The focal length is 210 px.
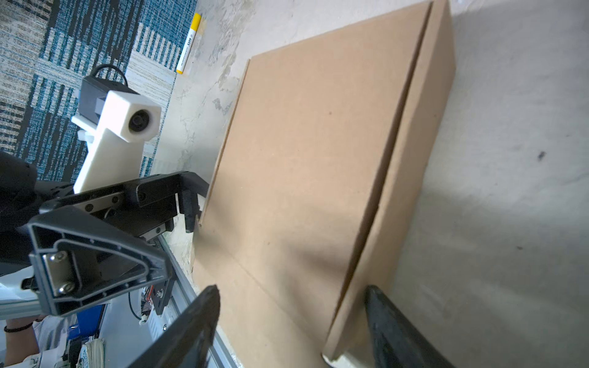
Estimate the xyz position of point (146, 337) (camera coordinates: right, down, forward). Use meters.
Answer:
(-0.258, 0.261, 0.369)

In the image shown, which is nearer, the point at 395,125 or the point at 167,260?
the point at 395,125

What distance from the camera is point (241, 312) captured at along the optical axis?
13.3cm

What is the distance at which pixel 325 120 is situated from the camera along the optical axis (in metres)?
0.113

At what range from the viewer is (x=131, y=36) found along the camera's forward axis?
545 millimetres

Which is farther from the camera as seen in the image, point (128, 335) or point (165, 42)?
point (165, 42)

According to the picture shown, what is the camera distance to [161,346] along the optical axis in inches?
2.44

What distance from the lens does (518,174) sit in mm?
97

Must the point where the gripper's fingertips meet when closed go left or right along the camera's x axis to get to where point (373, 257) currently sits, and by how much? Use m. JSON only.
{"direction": "right", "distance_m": 0.038}

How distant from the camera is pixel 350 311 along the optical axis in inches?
3.53

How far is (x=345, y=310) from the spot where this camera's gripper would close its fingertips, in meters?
0.025

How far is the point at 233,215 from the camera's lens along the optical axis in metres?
0.158

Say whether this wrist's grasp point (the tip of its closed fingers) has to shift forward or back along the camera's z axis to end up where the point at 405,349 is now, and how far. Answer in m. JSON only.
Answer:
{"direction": "back", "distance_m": 0.032}

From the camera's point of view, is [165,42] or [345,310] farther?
[165,42]

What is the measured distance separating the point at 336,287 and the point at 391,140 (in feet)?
0.213

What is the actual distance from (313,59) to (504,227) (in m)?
0.129

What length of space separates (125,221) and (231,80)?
0.234 m

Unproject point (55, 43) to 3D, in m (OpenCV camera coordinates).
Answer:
(-0.531, -0.291, 0.466)

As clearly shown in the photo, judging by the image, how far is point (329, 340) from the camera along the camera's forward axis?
0.301 ft

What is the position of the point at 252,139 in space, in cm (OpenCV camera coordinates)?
(-3.0, -3.0, 15.8)

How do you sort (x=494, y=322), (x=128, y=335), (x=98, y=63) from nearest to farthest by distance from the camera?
(x=494, y=322), (x=128, y=335), (x=98, y=63)

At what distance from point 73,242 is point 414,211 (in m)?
0.205

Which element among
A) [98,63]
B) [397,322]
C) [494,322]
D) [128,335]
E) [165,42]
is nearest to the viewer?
[397,322]

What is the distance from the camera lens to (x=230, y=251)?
0.504 ft

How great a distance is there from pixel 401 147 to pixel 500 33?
0.092 m

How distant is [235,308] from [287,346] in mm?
48

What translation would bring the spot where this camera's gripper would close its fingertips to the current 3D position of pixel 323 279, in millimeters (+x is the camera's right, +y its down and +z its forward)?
(16, -8, 2)
